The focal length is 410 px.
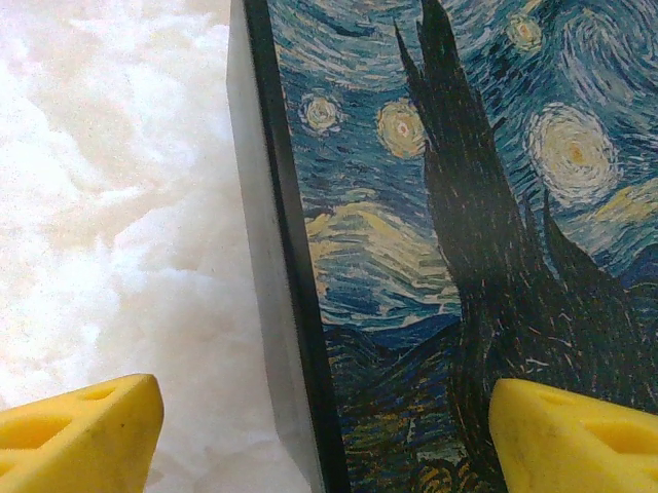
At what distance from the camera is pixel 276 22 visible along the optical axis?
0.324 feet

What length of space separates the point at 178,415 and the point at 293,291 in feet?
0.321

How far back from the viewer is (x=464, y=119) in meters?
0.108

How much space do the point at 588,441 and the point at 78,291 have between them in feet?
0.534

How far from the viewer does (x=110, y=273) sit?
157 millimetres

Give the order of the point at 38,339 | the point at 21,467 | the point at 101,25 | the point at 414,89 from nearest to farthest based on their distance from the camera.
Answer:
1. the point at 21,467
2. the point at 414,89
3. the point at 38,339
4. the point at 101,25

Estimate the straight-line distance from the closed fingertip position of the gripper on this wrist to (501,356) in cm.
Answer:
4.4

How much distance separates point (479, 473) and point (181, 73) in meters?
0.185

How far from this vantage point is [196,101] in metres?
0.178

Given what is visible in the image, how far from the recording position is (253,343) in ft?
0.544

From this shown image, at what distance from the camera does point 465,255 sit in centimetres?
10.0

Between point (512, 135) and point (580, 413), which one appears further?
point (512, 135)

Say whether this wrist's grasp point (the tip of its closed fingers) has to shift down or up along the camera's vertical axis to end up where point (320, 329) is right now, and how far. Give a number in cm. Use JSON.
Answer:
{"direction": "up", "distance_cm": 1.7}

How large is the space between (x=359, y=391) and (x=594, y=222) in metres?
0.083

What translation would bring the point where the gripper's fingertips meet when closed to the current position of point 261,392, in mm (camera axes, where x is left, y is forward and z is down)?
(25, 69, 24)

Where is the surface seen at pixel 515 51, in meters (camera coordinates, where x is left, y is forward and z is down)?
(-0.056, 0.117, -0.058)

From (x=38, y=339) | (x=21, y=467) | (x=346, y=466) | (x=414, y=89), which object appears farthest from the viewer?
(x=38, y=339)

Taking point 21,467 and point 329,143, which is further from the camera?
point 329,143

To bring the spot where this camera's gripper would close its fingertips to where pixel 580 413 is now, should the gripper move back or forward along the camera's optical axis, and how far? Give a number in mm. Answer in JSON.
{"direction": "back", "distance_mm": 21}

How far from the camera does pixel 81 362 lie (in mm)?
149

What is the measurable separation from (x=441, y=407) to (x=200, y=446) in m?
0.104

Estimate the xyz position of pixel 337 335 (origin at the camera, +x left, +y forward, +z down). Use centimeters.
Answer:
(-0.3, 8.8, 1.9)

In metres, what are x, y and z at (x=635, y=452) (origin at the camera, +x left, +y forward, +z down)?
(-0.053, 0.068, 0.035)

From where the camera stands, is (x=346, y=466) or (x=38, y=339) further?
(x=38, y=339)

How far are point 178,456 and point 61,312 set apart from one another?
0.070 m

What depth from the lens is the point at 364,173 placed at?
9.7cm

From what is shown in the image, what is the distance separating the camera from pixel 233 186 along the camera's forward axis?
0.176m
